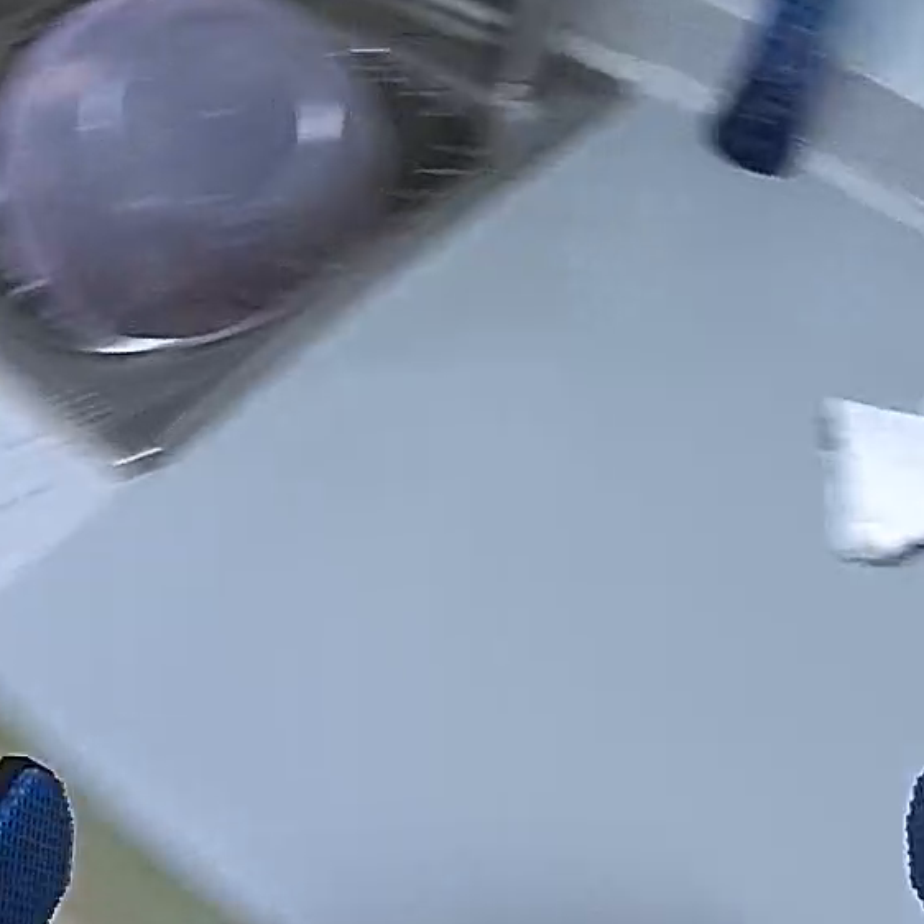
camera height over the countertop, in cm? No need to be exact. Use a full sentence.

The lens's height over the countertop is 29 cm.

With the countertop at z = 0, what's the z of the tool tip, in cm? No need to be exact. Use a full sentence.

The fingertips are 16 cm off the countertop.

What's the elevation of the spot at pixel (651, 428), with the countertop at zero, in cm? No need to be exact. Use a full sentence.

Relative to the countertop, the height of the spot at pixel (651, 428) is 0 cm.

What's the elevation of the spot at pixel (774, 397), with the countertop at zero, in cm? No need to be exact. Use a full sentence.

Measured up from the countertop, the spot at pixel (774, 397) is at 0 cm.

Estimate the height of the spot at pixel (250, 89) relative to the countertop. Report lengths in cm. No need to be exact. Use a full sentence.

Relative to the countertop, the height of the spot at pixel (250, 89) is 5 cm.

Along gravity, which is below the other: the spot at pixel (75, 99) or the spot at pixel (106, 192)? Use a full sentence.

Of the spot at pixel (75, 99) and the spot at pixel (106, 192), the spot at pixel (106, 192) is lower.

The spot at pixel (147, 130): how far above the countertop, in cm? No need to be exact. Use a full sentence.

The spot at pixel (147, 130) is 4 cm above the countertop.

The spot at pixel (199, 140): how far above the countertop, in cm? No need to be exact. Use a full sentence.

Measured up from the countertop, the spot at pixel (199, 140) is at 4 cm.

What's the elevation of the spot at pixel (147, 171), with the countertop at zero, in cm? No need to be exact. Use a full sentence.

The spot at pixel (147, 171) is 3 cm above the countertop.

